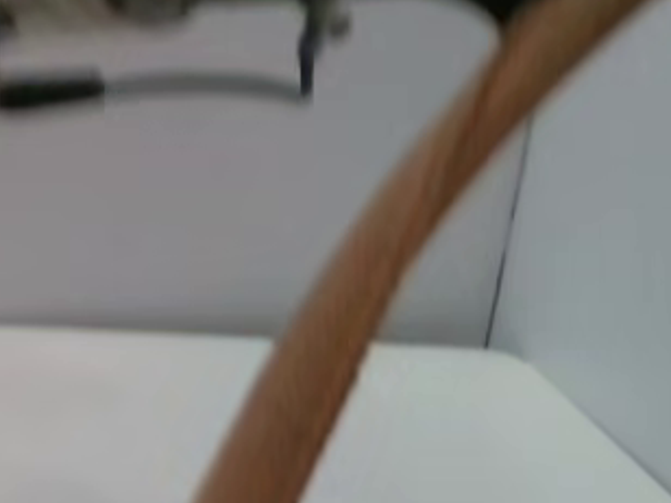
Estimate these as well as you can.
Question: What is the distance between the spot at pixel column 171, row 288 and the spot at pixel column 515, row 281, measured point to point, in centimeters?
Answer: It comes to 25.1 cm.

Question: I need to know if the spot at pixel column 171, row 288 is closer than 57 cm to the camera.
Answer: Nope

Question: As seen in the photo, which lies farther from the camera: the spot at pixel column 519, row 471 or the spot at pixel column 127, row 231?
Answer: The spot at pixel column 127, row 231, it's more distant.

